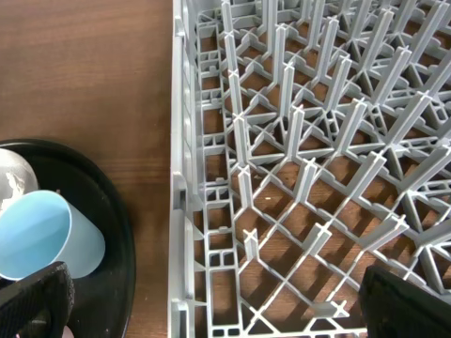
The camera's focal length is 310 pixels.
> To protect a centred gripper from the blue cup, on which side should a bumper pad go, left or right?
Left.
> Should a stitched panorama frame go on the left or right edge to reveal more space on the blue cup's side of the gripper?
Left.
